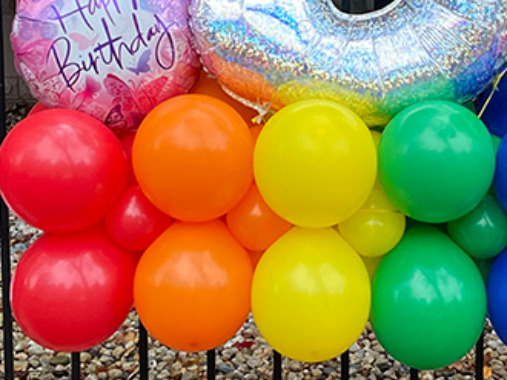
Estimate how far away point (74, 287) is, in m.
1.977
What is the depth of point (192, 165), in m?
1.881
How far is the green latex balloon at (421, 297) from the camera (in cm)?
192.1
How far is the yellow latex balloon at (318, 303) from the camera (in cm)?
189.6
